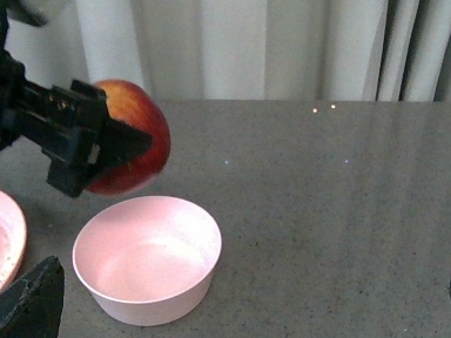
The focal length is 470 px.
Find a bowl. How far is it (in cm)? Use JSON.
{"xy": [146, 252], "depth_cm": 43.5}
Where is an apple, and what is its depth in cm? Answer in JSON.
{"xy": [130, 106], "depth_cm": 33.0}
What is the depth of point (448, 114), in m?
0.68
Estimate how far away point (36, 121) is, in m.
0.26
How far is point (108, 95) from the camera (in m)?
0.32
